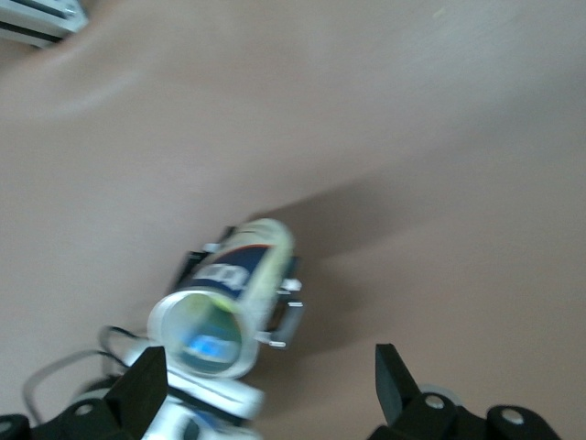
Compared with pixel (432, 219), pixel (357, 405) is farther from the lens by 9.0 cm.
Compared with pixel (501, 420), pixel (548, 327) is farther from the lens by 33.1 cm.
Compared with pixel (266, 269), pixel (85, 152) is farther from the lens by 15.9 cm.
